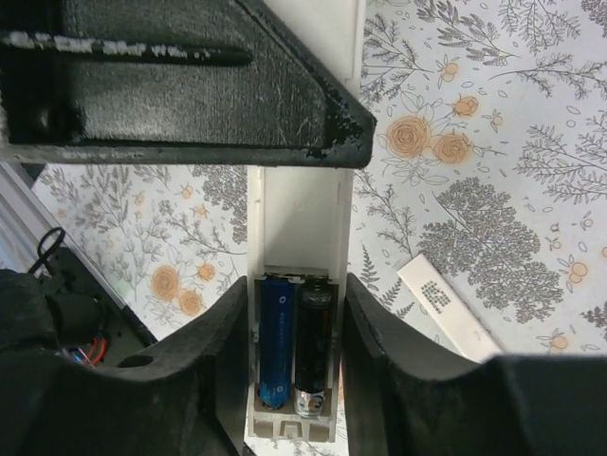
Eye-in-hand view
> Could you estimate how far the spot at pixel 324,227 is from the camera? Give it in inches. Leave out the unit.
4.6
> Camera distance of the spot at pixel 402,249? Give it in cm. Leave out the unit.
37.4
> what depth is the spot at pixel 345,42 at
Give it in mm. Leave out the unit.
101
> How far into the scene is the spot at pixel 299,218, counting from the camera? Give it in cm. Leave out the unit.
11.7
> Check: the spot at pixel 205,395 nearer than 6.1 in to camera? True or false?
True.
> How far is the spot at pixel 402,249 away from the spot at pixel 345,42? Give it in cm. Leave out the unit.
29.1
